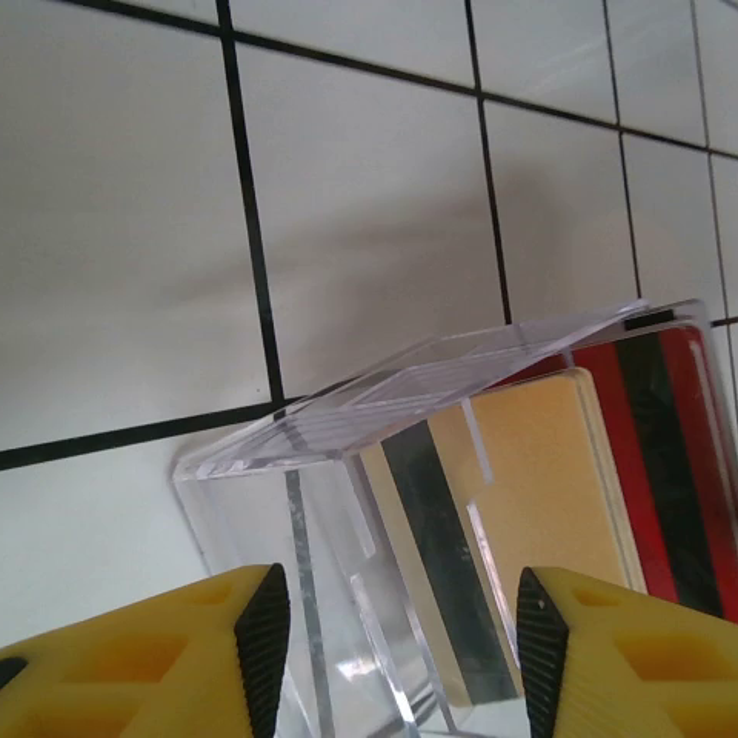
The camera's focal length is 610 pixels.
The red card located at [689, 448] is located 9.3 centimetres from the end effector's fingertips.
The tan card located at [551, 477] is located 6.6 centimetres from the end effector's fingertips.
